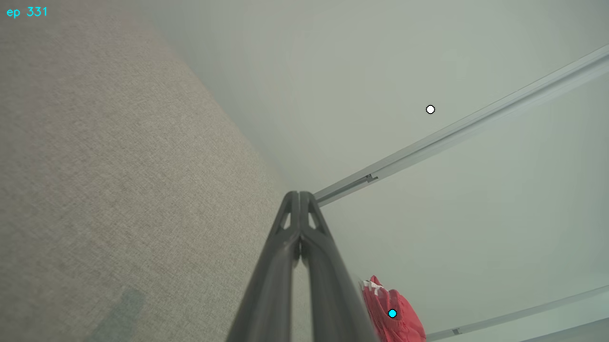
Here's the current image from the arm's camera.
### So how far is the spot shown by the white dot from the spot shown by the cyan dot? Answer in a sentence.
distance from the spot shown by the white dot to the spot shown by the cyan dot is roughly 52.4 cm

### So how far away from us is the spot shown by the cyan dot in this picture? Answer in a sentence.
The depth at the spot shown by the cyan dot is 49.0 cm.

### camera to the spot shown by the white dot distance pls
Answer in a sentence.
The depth at the spot shown by the white dot is 63.2 cm.

